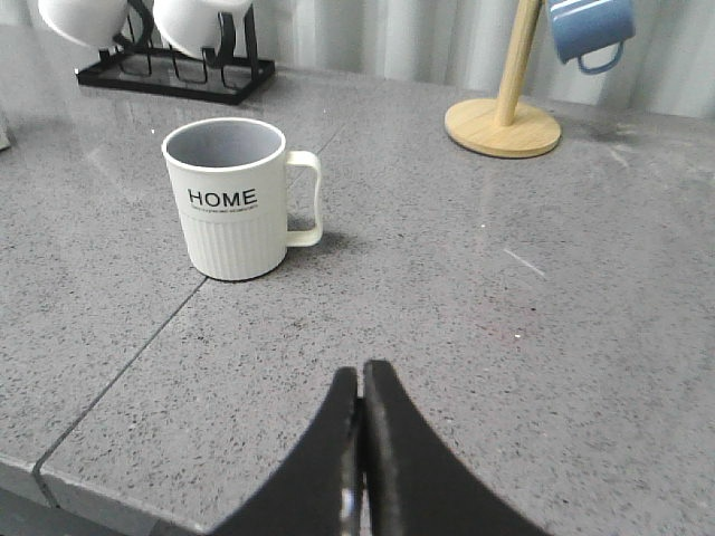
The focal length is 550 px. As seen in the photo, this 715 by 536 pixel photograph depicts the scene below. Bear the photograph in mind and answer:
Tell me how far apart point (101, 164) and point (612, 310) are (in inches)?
18.79

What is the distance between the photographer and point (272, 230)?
397 millimetres

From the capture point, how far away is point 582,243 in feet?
1.505

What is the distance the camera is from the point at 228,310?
38.6 cm

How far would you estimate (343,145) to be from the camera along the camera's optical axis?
1.943 feet

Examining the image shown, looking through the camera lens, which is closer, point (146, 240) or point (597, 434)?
point (597, 434)

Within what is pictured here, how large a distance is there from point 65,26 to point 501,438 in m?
0.646

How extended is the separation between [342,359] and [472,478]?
0.929 ft

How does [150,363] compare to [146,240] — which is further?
[146,240]

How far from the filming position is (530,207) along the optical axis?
19.80 inches

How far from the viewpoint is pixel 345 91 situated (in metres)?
0.715

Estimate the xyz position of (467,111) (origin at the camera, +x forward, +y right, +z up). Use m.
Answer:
(0.638, 0.131, 0.167)

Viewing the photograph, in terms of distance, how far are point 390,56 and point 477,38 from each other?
11.9 cm

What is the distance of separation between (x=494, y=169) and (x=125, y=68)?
516 mm

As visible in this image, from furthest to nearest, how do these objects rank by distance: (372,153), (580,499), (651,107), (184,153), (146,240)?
1. (651,107)
2. (372,153)
3. (146,240)
4. (184,153)
5. (580,499)

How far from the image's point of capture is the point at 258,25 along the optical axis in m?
0.802

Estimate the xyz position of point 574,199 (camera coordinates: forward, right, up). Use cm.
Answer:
(51.6, 20.6, 5.2)

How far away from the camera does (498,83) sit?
2.448ft

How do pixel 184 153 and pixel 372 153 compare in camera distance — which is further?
pixel 372 153

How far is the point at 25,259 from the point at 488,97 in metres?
0.552

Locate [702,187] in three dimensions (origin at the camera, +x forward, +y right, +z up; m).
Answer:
(0.538, 0.337, 0.066)

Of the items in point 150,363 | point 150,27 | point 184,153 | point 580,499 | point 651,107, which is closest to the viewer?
point 580,499

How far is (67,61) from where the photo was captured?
0.773m
